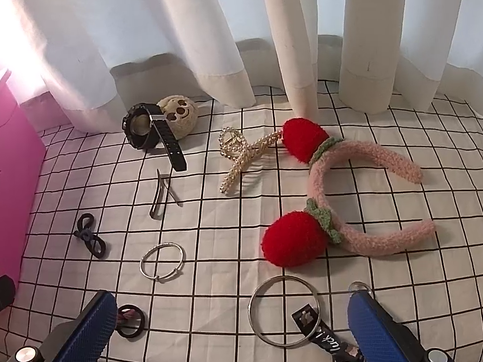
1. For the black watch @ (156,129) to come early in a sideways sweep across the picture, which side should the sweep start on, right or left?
left
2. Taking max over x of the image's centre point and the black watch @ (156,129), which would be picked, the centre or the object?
the centre
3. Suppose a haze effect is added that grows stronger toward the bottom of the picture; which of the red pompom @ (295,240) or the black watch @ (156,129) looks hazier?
the red pompom
